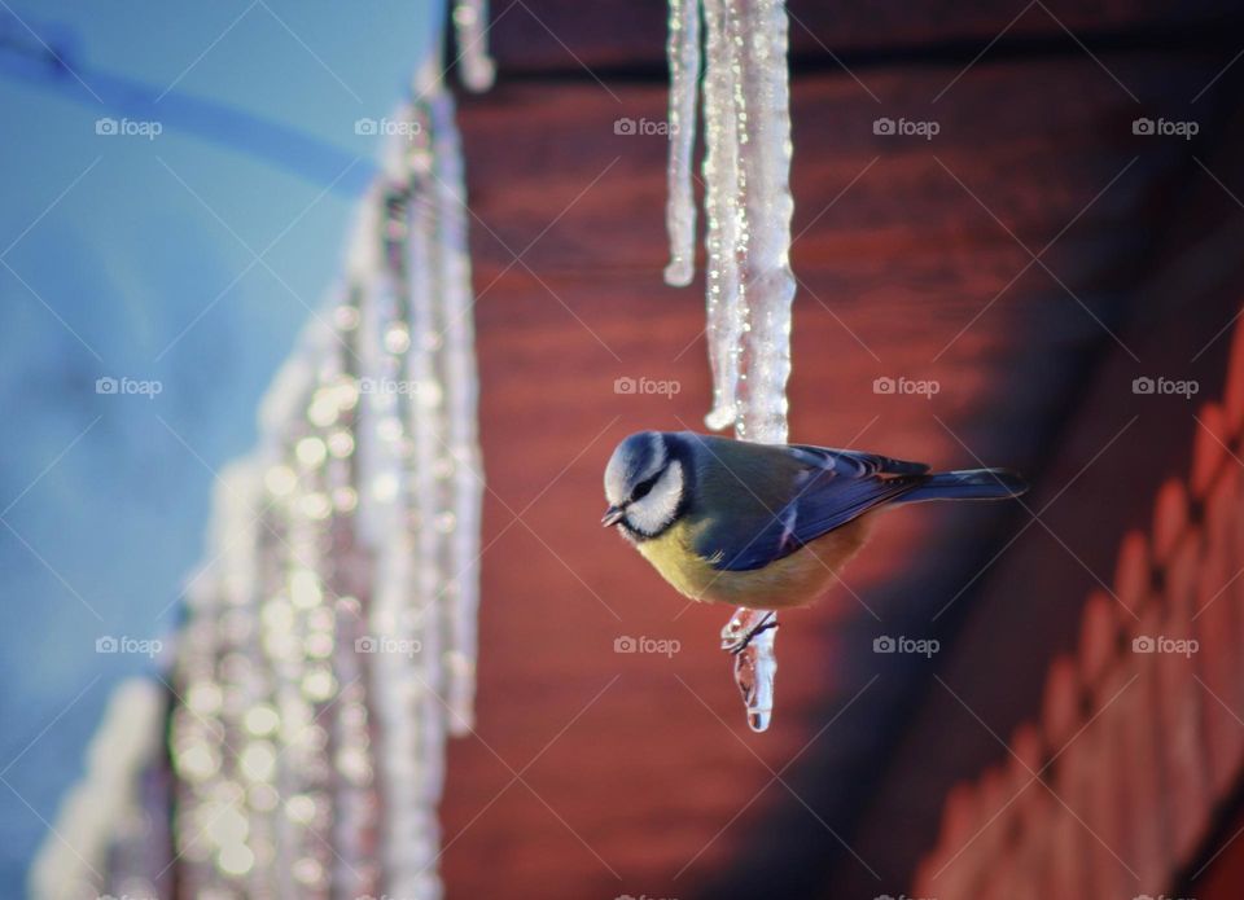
From the camera's point of view, which is nearer: the blue tit or the icicle near (456, 417)?
blue tit
How far do you reckon the icicle near (456, 417) is from the blue tit near (765, 509)? (in centimeters)
12.1
How far away does the point at (450, 492) sit from the point where this was shot? (in centimeters)
38.9
